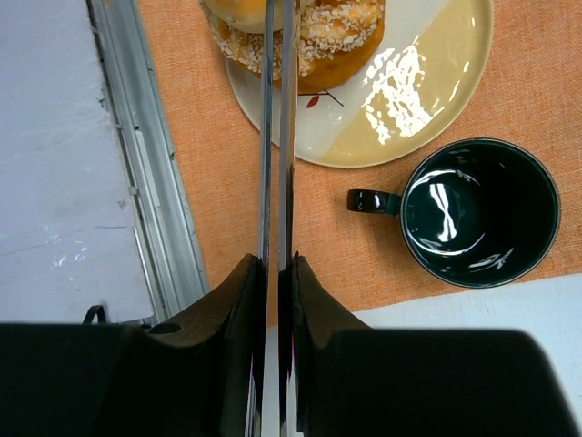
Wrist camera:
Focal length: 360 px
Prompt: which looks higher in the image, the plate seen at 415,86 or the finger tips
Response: the plate seen at 415,86

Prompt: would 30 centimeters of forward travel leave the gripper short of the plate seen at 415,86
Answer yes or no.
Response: no

